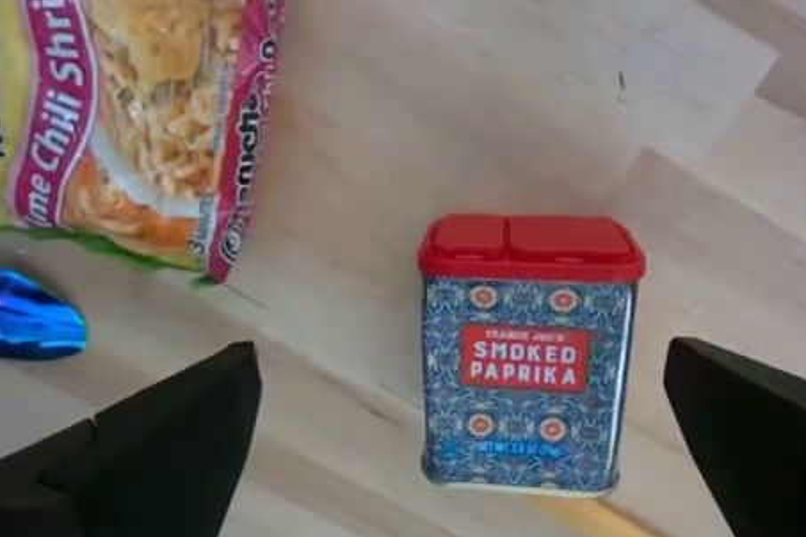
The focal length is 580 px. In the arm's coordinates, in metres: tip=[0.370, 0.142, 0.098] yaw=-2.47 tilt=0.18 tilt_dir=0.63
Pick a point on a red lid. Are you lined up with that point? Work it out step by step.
Red lid: at (531, 248)
Where the gripper would land: (498, 269)
Offset right in the image ≈ 0.009 m
Offset up in the image ≈ 0.005 m
Image right, in the arm's axes = (cos(yaw), sin(yaw)) = (cos(-2.47), sin(-2.47)) = (-0.783, -0.622)
Image up, in the arm's axes = (-sin(yaw), cos(yaw)) = (0.622, -0.783)
Move = offset right · image right + offset up · image up = 0.009 · (-0.783, -0.622) + 0.005 · (0.622, -0.783) = (-0.004, -0.010) m
Target = tip + move = (0.370, 0.142) + (-0.004, -0.010) = (0.366, 0.132) m
Distance to move = √((-0.004)² + (-0.010)²) = 0.011 m
Lined up (within 0.02 m)? 0.011 < 0.02, so yes
